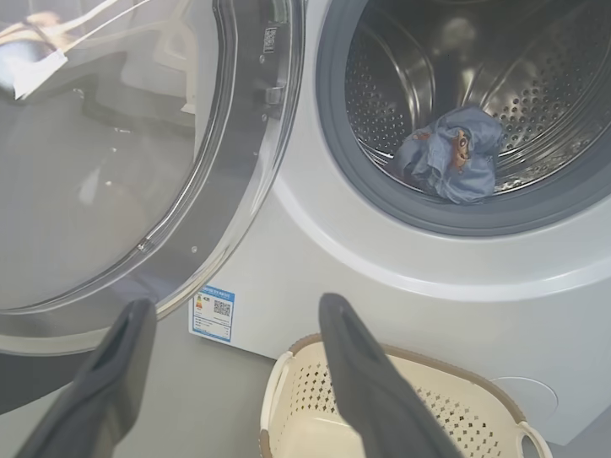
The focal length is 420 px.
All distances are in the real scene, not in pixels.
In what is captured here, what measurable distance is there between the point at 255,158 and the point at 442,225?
26.2 centimetres

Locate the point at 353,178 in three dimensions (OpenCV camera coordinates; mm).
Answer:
(51, -55, 463)

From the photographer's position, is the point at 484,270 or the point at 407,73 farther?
the point at 407,73

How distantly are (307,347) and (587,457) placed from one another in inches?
16.87

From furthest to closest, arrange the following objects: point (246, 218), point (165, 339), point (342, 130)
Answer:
1. point (165, 339)
2. point (342, 130)
3. point (246, 218)

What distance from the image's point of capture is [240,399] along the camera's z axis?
0.575 metres

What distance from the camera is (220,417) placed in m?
0.545

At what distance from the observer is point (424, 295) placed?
50.5 cm

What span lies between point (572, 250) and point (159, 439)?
0.526m

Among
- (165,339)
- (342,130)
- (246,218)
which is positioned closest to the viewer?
(246,218)

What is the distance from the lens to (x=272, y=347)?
1.973ft

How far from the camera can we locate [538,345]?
1.673ft

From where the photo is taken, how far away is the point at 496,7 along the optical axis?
1.958ft

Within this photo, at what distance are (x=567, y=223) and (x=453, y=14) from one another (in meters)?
0.348

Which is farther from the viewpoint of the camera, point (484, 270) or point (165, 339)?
point (165, 339)

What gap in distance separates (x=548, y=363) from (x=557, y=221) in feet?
0.607

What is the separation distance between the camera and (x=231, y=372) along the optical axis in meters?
0.609

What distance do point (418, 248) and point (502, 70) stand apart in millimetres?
338

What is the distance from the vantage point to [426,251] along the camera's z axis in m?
0.496

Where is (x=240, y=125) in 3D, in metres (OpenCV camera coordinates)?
(-0.049, -0.078, 0.305)

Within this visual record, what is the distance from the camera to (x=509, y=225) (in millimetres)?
461

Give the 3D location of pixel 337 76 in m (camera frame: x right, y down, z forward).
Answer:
(0.030, -0.148, 0.407)

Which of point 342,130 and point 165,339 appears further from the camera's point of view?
point 165,339
